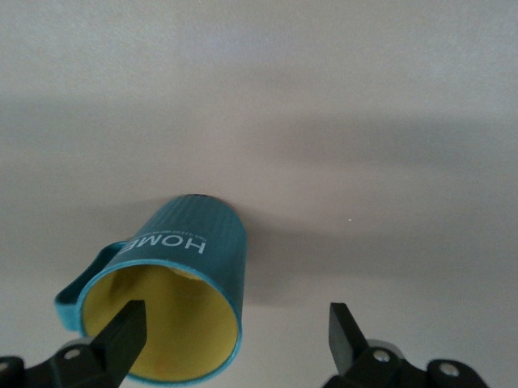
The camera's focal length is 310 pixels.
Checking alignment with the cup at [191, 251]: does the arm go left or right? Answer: Left
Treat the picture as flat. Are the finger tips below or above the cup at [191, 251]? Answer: Below
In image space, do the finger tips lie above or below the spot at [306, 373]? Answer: Above
